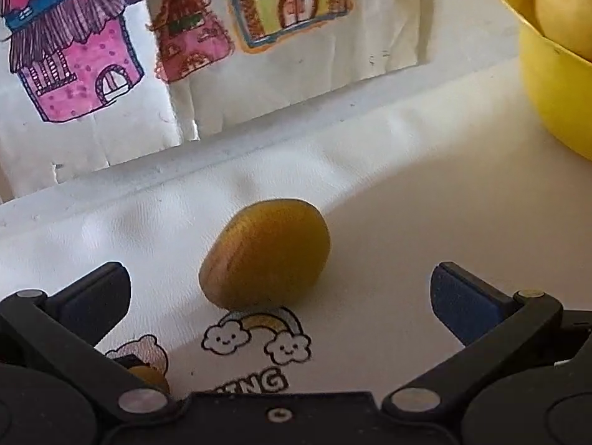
<question>Moving your eyes downward from the top of the picture, which do you hit first: the small brown fruit seen at (269,254) or the pale round fruit seen at (581,12)? Return JSON.</question>
<answer>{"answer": "the pale round fruit"}</answer>
<question>Counting pixel rows from the top of the image, which of the small brown fruit seen at (269,254) or the pale round fruit seen at (581,12) has the lower row index? Return JSON.</question>
<answer>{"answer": "the pale round fruit"}</answer>
<question>Would pushing the small brown fruit seen at (269,254) away from the pale round fruit seen at (581,12) send it rightward in this image? Return JSON.</question>
<answer>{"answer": "no"}</answer>
<question>If the camera pans right, will the pale round fruit seen at (581,12) drift toward the middle of the frame? Return JSON.</question>
<answer>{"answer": "yes"}</answer>
